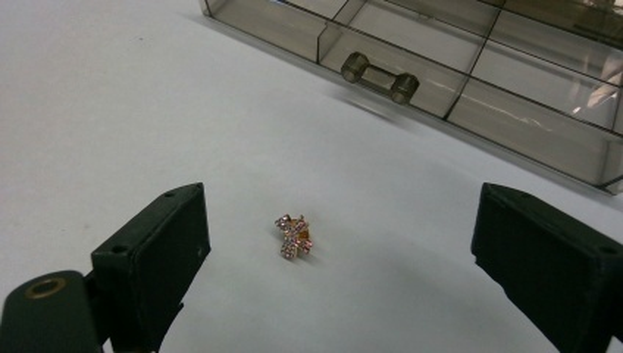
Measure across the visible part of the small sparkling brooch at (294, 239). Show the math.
Real size ≈ 1.5 cm
Edges: (290, 217), (298, 254)
Size in pixels = √((298 − 290)² + (254 − 217)²) = 38 px
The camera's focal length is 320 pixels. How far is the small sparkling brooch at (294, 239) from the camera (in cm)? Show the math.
Distance = focal length × real size / size in pixels = 320 × 1.5 / 38 = 12.6 cm
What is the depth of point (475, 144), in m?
0.15
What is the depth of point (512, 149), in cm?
14.8
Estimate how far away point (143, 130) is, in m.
0.15
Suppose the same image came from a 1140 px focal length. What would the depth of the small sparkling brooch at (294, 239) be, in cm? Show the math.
Distance = focal length × real size / size in pixels = 1140 × 1.5 / 38 = 45.0 cm
